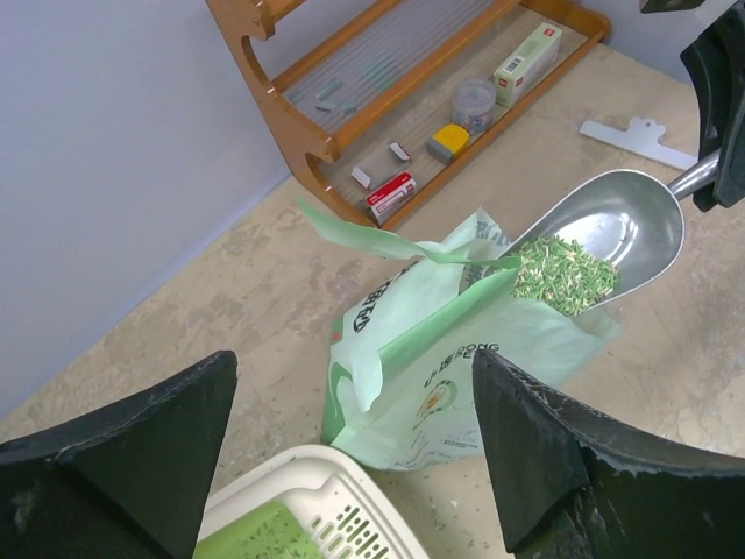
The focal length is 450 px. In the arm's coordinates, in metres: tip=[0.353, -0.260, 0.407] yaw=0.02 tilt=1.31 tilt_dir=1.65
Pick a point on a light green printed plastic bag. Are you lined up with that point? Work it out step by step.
Light green printed plastic bag: at (399, 412)
Going straight down, the gripper lands at: (425, 456)
Error right in the picture ≈ -0.008 m
Error up in the picture ≈ 0.015 m
Picture right, in the arm's axes = (cos(yaw), sin(yaw)) = (cos(0.02), sin(0.02)) = (1.000, 0.020)
Picture up, in the arm's axes = (-sin(yaw), cos(yaw)) = (-0.020, 1.000)
Move = error right * picture right + error up * picture up = -0.008 * (1.000, 0.020) + 0.015 * (-0.020, 1.000) = (-0.008, 0.015) m
Target = tip + move = (0.353, -0.260) + (-0.008, 0.015) = (0.345, -0.245) m
Distance to move = sqrt((-0.008)^2 + 0.015^2) = 0.017 m
Lined up (within 0.02 m)? 0.017 < 0.02, so yes
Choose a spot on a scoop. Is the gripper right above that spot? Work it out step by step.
Scoop: at (624, 216)
Going straight down, the gripper lands at: (425, 456)
Error right in the picture ≈ 0.162 m
Error up in the picture ≈ 0.147 m
Picture right, in the arm's axes = (cos(yaw), sin(yaw)) = (cos(0.02), sin(0.02)) = (1.000, 0.020)
Picture up, in the arm's axes = (-sin(yaw), cos(yaw)) = (-0.020, 1.000)
Move = error right * picture right + error up * picture up = 0.162 * (1.000, 0.020) + 0.147 * (-0.020, 1.000) = (0.159, 0.150) m
Target = tip + move = (0.353, -0.260) + (0.159, 0.150) = (0.512, -0.110) m
Distance to move = sqrt(0.159^2 + 0.150^2) = 0.219 m
Lined up (within 0.02 m)? 0.219 >= 0.02, so no
